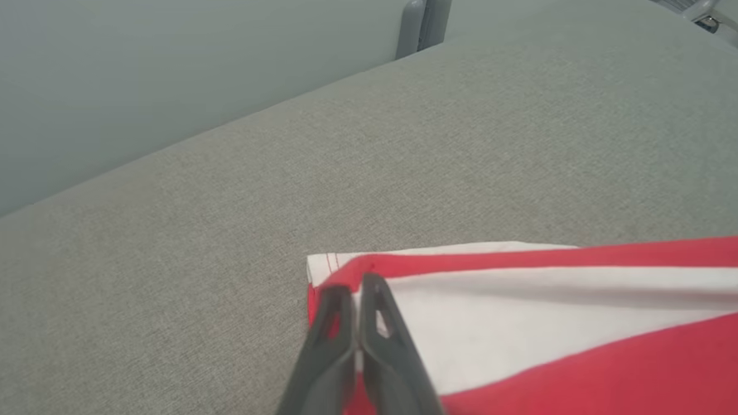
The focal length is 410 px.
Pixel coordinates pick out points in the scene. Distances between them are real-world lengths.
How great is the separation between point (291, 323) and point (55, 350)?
0.119 meters

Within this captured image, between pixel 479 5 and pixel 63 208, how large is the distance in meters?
0.811

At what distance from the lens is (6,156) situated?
1.577 ft

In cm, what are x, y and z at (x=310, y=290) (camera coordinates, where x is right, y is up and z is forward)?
(-3.2, -4.6, 22.4)

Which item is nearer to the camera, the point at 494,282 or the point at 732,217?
the point at 494,282

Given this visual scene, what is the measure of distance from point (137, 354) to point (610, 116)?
15.52 inches

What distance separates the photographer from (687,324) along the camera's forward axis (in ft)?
0.706

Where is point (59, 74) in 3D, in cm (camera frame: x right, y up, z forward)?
(-34.9, 15.1, 45.6)

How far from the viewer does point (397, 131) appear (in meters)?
0.319

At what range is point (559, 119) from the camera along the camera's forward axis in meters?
0.349

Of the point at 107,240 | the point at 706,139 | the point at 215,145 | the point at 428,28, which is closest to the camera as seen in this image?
the point at 107,240

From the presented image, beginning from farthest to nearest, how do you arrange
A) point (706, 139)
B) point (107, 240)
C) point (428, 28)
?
point (428, 28) > point (706, 139) > point (107, 240)

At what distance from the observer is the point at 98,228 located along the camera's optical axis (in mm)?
246

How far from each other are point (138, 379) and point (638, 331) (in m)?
0.255

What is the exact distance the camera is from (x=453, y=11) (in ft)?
2.584

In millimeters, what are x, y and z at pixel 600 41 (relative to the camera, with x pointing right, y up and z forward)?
(247, 177, 446)

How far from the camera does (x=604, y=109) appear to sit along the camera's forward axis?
0.366m

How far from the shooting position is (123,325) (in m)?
0.208

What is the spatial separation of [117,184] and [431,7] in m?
0.637

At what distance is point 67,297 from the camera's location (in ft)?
0.706

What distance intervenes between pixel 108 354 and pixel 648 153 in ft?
1.321

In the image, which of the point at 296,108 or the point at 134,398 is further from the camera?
the point at 296,108

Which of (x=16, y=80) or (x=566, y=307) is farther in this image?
(x=16, y=80)
